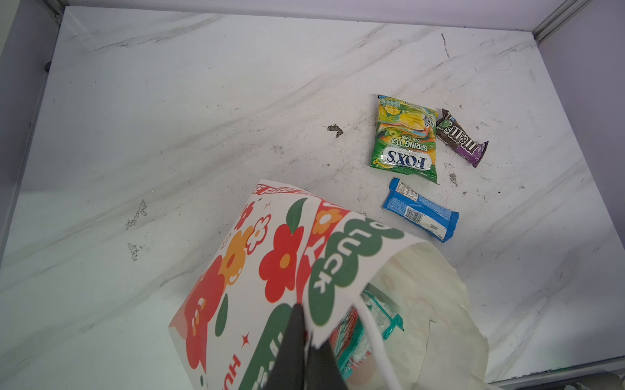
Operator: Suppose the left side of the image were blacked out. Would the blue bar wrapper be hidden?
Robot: no
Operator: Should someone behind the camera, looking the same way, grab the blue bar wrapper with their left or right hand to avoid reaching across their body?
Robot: right
